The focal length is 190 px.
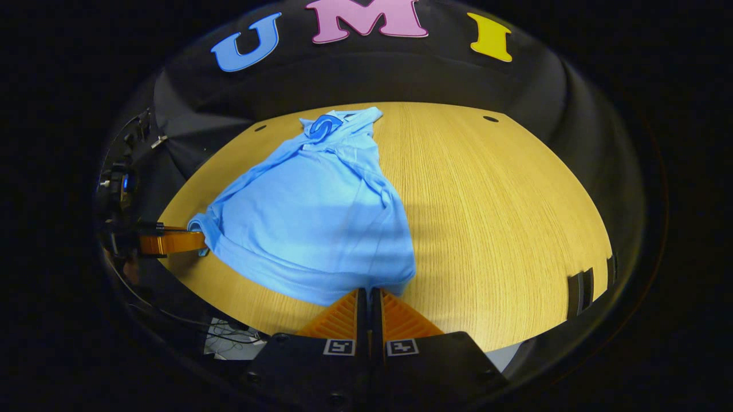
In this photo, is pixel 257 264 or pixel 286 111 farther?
pixel 286 111

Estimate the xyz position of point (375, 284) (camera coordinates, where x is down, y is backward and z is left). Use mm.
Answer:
(74, -153, -8)

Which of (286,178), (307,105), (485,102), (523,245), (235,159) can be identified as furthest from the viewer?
(307,105)

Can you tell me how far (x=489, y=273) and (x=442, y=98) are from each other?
67.9cm

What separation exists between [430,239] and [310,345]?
0.156 meters

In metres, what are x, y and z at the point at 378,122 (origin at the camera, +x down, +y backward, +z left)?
(-0.255, -0.419, -0.029)

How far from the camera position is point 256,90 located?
0.479m

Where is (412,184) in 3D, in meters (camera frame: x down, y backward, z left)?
(-0.040, -0.240, -0.061)

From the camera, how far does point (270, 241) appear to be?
0.658 feet

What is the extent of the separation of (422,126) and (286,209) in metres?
0.358

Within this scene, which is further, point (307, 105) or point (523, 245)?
point (307, 105)

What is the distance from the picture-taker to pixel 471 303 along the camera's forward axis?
126mm

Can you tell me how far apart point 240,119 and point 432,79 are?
83.7 centimetres

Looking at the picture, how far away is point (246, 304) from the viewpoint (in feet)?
0.480

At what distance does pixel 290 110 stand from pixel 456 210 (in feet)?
2.551

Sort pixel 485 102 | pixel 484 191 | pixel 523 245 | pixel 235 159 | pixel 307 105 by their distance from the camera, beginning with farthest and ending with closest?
pixel 307 105 → pixel 485 102 → pixel 235 159 → pixel 484 191 → pixel 523 245

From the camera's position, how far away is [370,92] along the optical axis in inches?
21.44

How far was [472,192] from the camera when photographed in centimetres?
21.7

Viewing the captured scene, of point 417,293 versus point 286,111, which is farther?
point 286,111

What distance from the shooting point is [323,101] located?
588 millimetres

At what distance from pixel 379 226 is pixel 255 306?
0.568ft

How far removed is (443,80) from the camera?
1.454 ft

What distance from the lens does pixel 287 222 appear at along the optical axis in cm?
21.9
